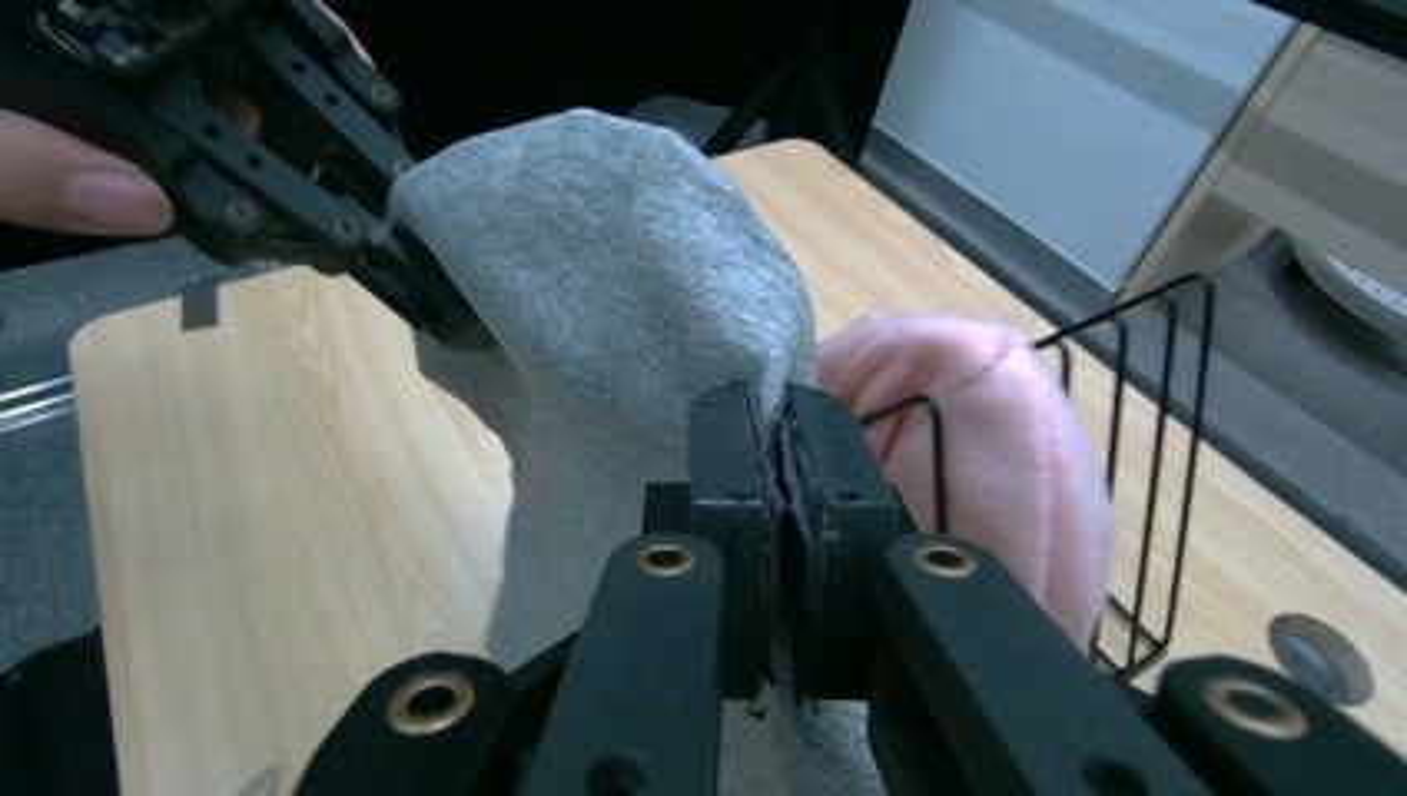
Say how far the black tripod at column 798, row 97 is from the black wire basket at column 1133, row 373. 88.5 cm
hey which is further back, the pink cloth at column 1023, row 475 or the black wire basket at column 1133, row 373 The black wire basket
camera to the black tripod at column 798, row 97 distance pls 155.7 cm
